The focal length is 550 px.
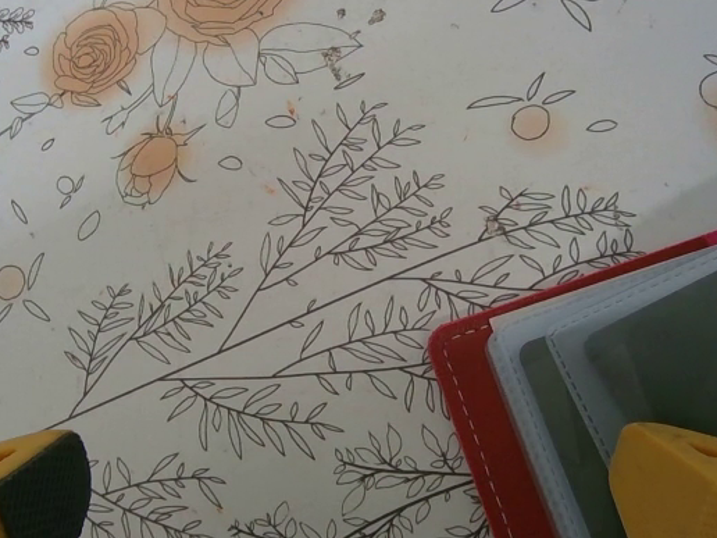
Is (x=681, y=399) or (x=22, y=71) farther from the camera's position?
(x=22, y=71)

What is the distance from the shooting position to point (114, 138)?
138 millimetres

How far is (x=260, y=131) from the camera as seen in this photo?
131mm

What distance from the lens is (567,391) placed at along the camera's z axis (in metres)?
0.10

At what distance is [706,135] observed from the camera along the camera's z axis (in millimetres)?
114

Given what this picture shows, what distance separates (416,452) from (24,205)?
0.12 metres

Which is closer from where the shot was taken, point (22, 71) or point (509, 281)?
point (509, 281)

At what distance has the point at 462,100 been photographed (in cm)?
12.4

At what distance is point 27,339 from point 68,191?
39mm

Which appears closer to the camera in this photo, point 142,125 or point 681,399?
point 681,399

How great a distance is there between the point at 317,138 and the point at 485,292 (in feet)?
0.17

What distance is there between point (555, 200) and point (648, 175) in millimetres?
19

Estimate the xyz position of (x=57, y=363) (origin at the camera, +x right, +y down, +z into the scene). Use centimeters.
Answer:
(-7.3, 2.3, 13.0)

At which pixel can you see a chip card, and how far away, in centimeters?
[691,363], 9.6 centimeters

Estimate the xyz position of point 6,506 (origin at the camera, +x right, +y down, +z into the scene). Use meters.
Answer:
(-0.048, 0.032, 0.072)

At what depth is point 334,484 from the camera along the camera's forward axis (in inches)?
4.52

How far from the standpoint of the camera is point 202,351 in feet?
0.41

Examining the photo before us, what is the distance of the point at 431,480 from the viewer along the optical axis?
0.367ft
